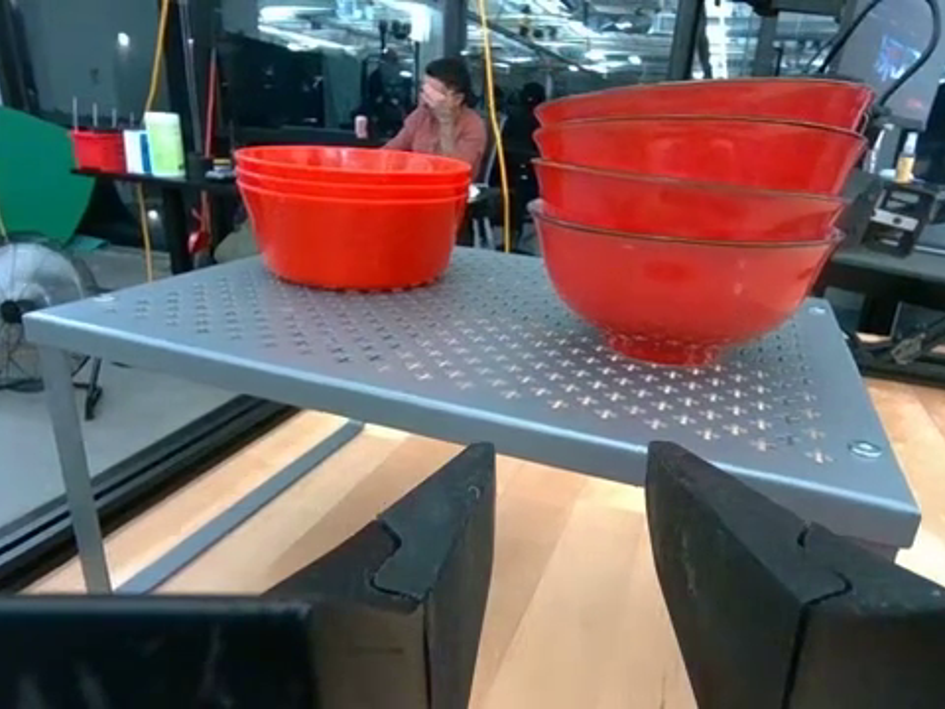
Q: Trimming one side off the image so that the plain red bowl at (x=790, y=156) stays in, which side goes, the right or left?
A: left
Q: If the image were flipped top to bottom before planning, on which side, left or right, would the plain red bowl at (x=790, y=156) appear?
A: right
